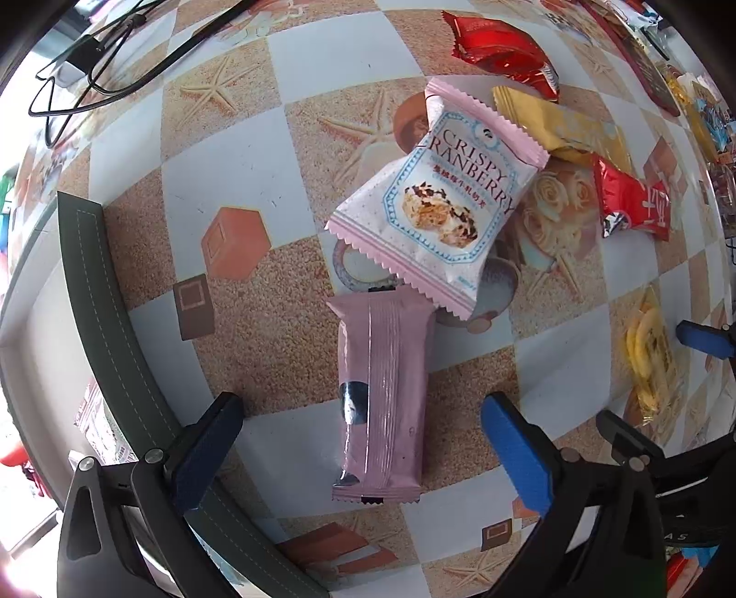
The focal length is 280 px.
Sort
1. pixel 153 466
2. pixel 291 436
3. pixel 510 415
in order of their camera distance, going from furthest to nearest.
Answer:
pixel 291 436 > pixel 510 415 > pixel 153 466

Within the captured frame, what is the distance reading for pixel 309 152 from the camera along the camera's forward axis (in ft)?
0.301

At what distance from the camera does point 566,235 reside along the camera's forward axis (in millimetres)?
94

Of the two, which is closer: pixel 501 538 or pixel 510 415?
pixel 510 415

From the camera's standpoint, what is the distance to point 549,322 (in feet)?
0.324

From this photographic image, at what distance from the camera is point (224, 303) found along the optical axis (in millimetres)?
100

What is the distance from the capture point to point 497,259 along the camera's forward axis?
96 millimetres

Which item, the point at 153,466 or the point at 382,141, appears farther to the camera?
the point at 382,141

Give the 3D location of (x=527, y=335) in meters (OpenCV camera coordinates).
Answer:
(0.066, 0.009, 0.100)

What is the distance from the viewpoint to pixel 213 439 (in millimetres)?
81

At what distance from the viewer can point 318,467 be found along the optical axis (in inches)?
4.25

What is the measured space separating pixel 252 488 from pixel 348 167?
5.78 inches

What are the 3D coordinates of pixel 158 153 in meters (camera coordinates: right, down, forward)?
(-0.096, -0.076, 0.091)

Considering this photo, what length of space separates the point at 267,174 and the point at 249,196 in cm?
1.1

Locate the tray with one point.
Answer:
(98, 294)

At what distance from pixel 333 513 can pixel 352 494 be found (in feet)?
0.109

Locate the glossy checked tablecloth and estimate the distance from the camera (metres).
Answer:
[221, 152], 0.092 metres

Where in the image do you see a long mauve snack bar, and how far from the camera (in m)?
(382, 391), 0.088 m

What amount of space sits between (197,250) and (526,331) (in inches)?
5.31

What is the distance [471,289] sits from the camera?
3.21 inches
